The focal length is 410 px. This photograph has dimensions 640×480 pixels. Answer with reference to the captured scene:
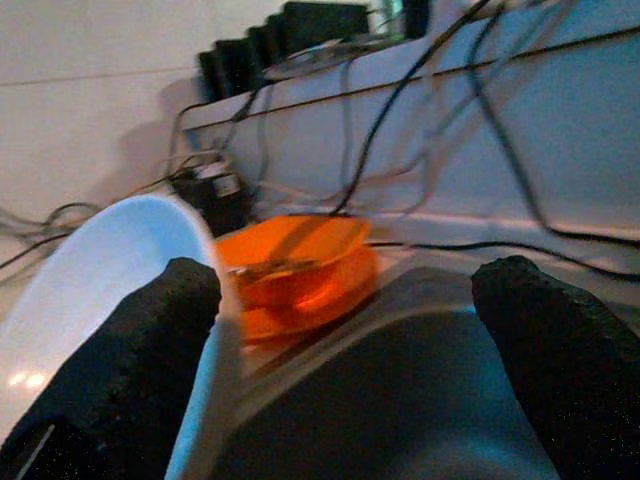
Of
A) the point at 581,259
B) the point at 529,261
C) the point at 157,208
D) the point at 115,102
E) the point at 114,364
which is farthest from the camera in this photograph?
the point at 115,102

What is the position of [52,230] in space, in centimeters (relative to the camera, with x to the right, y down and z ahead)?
(-48.6, -1.4, 73.5)

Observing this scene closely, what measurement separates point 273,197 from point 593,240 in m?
0.487

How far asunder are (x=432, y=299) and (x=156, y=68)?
2.481ft

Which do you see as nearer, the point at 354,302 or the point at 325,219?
the point at 354,302

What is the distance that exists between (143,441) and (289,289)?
0.333 m

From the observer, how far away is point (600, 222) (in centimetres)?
34.9

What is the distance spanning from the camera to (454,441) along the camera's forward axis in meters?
0.384

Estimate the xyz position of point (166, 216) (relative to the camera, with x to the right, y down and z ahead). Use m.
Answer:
(-0.072, -0.010, 0.191)

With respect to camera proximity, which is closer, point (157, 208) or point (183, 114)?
point (157, 208)

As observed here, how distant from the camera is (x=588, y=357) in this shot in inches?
2.62

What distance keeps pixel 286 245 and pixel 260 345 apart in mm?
163

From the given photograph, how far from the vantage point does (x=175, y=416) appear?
7.3cm

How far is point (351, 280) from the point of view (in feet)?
1.366

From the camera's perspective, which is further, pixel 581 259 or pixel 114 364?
pixel 581 259

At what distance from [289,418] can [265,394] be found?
27 mm

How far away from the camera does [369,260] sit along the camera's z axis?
1.445 feet

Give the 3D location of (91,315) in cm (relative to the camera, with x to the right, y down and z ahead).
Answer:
(-13.0, 4.4, 23.0)

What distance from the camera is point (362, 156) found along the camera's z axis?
41.6cm

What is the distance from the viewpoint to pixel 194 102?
885 millimetres

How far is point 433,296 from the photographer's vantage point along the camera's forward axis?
38.5 cm

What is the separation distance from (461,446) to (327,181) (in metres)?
0.363

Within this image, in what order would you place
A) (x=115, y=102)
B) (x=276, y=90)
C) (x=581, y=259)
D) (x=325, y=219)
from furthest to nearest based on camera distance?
(x=115, y=102)
(x=276, y=90)
(x=325, y=219)
(x=581, y=259)
